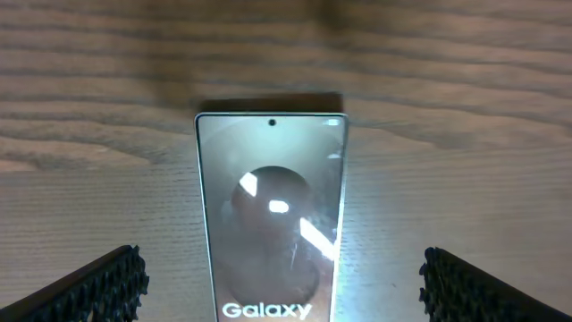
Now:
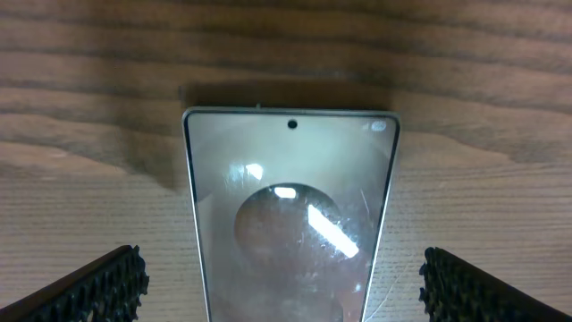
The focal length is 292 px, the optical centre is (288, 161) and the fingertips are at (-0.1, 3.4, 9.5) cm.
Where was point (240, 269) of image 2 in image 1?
[238, 236]
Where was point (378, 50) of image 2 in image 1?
[331, 70]
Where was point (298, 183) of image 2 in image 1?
[278, 166]
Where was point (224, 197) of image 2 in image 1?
[224, 178]
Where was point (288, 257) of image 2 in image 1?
[274, 225]
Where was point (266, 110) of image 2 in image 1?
[253, 113]
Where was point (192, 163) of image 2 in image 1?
[201, 152]
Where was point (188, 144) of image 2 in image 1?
[198, 138]
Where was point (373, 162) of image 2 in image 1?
[331, 149]
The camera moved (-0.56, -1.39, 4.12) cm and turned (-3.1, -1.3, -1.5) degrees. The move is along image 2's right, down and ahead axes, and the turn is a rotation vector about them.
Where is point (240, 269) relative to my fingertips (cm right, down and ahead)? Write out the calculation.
Same point in image 1: (238, 236)
Lens distortion: small
Without the rotation = (238, 236) rotated by (3.1, 1.3, 1.5) degrees = (244, 218)
Shift in y = 218 − 269 = -51 px
Pixels from centre = 218 − 161 = 57 px
Depth = (focal length × move down − pixels from centre × move ahead) / shift = (292 × (-1.39) − 57 × 4.12) / (-51) = (-405.88 − 234.84) / (-51) = -640.72 / (-51) = 12.6 cm
Right of the camera = (x − centre x) × depth / focal length = (240 − 288) × 12.6 / 292 = -2.1 cm
Down from the camera = (y − centre y) × depth / focal length = (269 − 161) × 12.6 / 292 = 4.7 cm
Offset = (right, down, depth) − fingertips = (-2.1, 4.7, 12.6) − (-0.1, 3.4, 9.5) = (-2.0, 1.3, 3.1) cm
Would the fingertips close on that exact spot? no
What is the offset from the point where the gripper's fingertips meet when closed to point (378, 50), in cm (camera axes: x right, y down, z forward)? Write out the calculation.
Same point in image 1: (331, 70)
Lens distortion: small
Without the rotation = (331, 70) rotated by (3.1, 1.3, 1.5) degrees = (341, 53)
Shift in x = 341 − 378 = -37 px
Pixels from centre = 341 − 288 = 53 px
Depth = (focal length × move right − pixels from centre × move ahead) / shift = (292 × (-0.56) − 53 × 4.12) / (-37) = (-163.52 − 218.36) / (-37) = -381.88 / (-37) = 10.3 cm
Right of the camera = (x − centre x) × depth / focal length = (378 − 288) × 10.3 / 292 = 3.2 cm
Down from the camera = (y − centre y) × depth / focal length = (50 − 161) × 10.3 / 292 = -3.9 cm
Offset = (right, down, depth) − fingertips = (3.2, -3.9, 10.3) − (-0.1, 3.4, 9.5) = (3.3, -7.3, 0.8) cm
Would the fingertips close on that exact spot? no
